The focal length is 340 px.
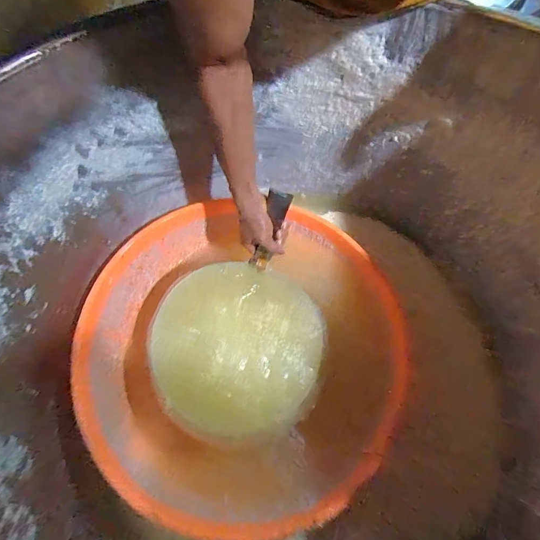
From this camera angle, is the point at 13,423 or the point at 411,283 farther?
the point at 411,283

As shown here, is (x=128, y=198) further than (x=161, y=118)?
Yes

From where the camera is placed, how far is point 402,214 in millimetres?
710

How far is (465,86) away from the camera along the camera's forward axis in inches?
18.43

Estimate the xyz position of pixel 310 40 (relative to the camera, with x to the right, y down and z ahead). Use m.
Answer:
(0.061, -0.348, 0.490)

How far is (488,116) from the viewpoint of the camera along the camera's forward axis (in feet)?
1.55

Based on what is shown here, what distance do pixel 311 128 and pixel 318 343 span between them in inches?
15.87

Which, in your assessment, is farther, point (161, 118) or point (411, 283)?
point (411, 283)

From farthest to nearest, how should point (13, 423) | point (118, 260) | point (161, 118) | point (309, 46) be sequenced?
point (118, 260) → point (161, 118) → point (309, 46) → point (13, 423)

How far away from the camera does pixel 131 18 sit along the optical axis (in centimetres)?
44.3

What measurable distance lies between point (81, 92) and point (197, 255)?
1.288 feet

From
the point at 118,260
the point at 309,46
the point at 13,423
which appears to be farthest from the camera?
the point at 118,260

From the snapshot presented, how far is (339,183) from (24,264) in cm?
60.2

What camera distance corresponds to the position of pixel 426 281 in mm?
687

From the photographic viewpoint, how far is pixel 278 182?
77.2 centimetres

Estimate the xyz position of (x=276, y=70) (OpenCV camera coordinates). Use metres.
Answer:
(0.011, -0.329, 0.536)

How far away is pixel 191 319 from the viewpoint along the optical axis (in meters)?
0.60

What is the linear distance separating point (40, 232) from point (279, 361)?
1.387ft

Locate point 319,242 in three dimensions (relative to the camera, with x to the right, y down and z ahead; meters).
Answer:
(0.107, -0.062, 0.737)

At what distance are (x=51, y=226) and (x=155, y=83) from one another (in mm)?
270

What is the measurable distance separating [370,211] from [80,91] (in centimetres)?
58.9

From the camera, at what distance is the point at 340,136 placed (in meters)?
0.64

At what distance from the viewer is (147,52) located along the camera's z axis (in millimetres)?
480
